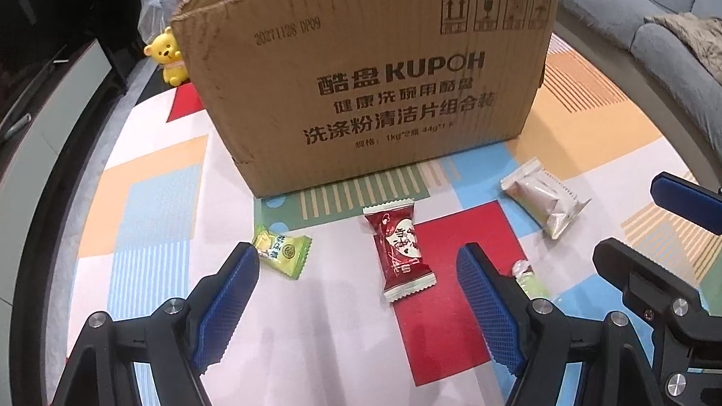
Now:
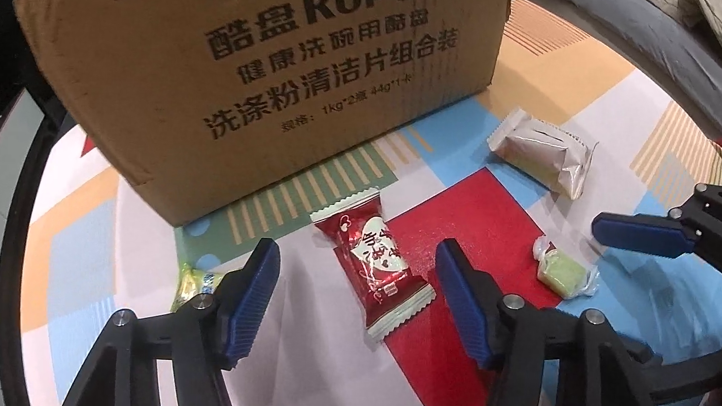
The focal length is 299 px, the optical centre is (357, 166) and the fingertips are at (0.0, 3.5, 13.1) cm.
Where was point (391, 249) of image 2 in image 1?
[412, 242]
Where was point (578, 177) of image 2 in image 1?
[562, 223]
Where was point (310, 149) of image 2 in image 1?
[372, 162]
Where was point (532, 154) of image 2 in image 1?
[532, 198]
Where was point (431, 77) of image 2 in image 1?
[470, 125]
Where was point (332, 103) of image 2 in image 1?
[393, 134]
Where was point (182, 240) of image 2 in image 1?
[260, 208]
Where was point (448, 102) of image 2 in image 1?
[481, 144]
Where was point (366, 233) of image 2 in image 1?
[398, 228]
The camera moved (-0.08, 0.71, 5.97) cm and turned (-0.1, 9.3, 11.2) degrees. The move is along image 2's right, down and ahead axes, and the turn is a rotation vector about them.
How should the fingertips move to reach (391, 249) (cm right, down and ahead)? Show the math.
Match in image 1: (412, 242)
Lens distortion: small
Without the rotation = (412, 242) rotated by (0.1, -9.3, -11.2) degrees = (376, 233)
Shift in y = 233 − 249 = -16 px
Pixels from centre = 233 − 166 = 67 px
Depth = (focal length × move down − pixels from centre × move ahead) / shift = (299 × 0.71 − 67 × 5.97) / (-16) = (212.29 − 399.99) / (-16) = -187.7 / (-16) = 11.7 cm
Right of the camera = (x − centre x) × depth / focal length = (391 − 357) × 11.7 / 299 = 1.3 cm
Down from the camera = (y − centre y) × depth / focal length = (249 − 166) × 11.7 / 299 = 3.2 cm
From the fingertips = (right, down, depth) − fingertips = (1.3, 3.2, 11.7) − (0.0, 3.5, 13.1) = (1.3, -0.3, -1.4) cm
Between the fingers? yes
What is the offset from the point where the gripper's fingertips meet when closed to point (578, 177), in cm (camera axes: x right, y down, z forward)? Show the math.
Match in image 1: (562, 223)
Lens distortion: large, but it has little effect on this depth
Without the rotation = (562, 223) rotated by (0.1, -9.3, -11.2) degrees = (504, 185)
Shift in x = 504 − 578 = -74 px
Pixels from centre = 504 − 357 = 147 px
Depth = (focal length × move right − pixels from centre × move ahead) / shift = (299 × (-0.08) − 147 × 5.97) / (-74) = (-23.92 − 877.59) / (-74) = -901.51 / (-74) = 12.2 cm
Right of the camera ≈ 11.2 cm
Down from the camera ≈ 0.5 cm
From the fingertips = (right, down, depth) − fingertips = (11.2, 0.5, 12.2) − (0.0, 3.5, 13.1) = (11.2, -3.0, -0.9) cm
Between the fingers? no
